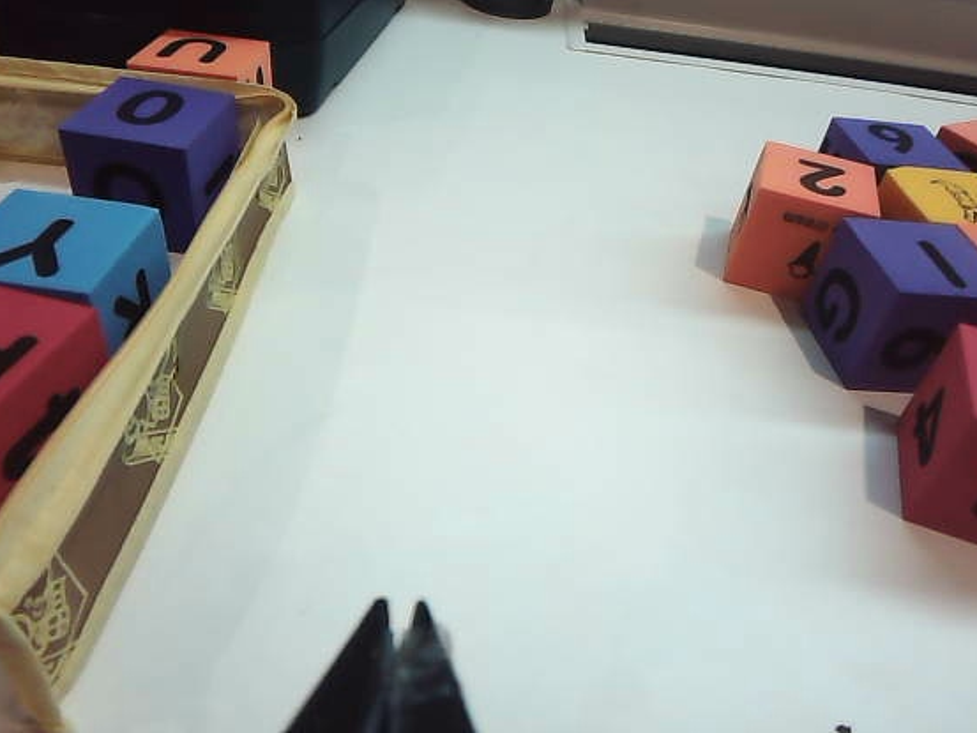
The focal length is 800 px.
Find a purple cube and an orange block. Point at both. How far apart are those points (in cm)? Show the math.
Purple cube: at (894, 287), depth ≈ 29.9 cm
Orange block: at (801, 195), depth ≈ 34.3 cm
Difference across the image ≈ 4.4 cm
Depth difference = 34.3 - 29.9 = 4.4 cm
Total distance = √(difference across the image² + depth difference²) = √(4.4² + 4.4²) = 6.2 cm
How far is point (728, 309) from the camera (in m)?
0.358
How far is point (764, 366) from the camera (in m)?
0.330
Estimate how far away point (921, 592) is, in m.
0.250
